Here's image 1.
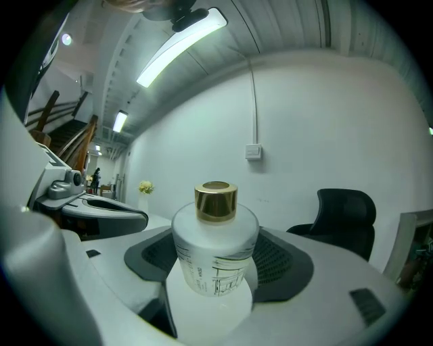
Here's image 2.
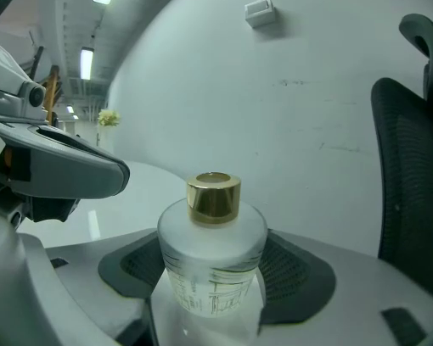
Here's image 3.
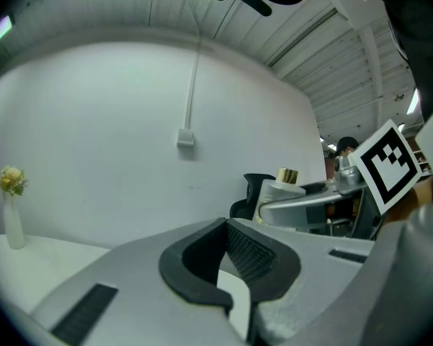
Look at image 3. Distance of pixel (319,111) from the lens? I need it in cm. approx. 202.2cm
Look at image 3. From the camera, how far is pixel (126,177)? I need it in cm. approx. 51.4cm
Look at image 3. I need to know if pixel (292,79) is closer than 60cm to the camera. no
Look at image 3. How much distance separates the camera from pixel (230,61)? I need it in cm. approx. 87.3cm
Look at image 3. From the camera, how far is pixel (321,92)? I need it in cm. approx. 143.3cm
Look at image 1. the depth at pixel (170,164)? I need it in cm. approx. 107.4cm
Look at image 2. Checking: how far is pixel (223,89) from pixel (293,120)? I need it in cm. approx. 23.8cm
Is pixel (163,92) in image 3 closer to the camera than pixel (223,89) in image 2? no
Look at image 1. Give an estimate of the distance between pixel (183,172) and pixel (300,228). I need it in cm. approx. 90.7cm
